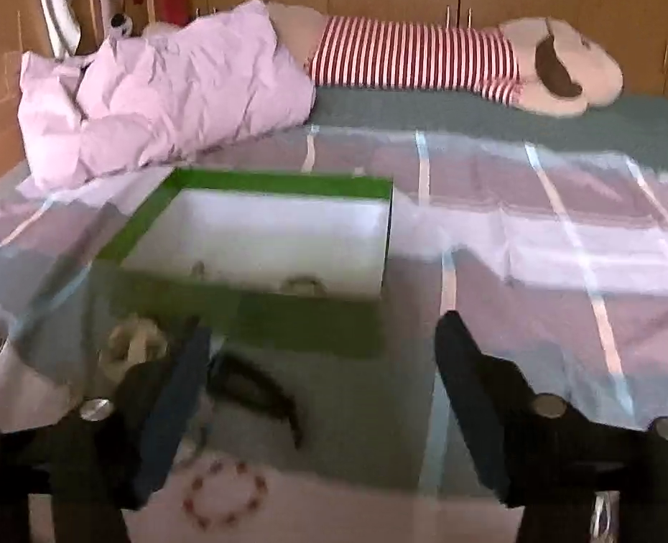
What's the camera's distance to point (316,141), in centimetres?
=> 73.8cm.
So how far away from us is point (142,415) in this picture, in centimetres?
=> 7.4cm.
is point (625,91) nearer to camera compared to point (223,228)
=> Nope.
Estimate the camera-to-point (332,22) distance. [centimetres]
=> 98.7cm.
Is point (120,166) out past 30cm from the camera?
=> Yep.
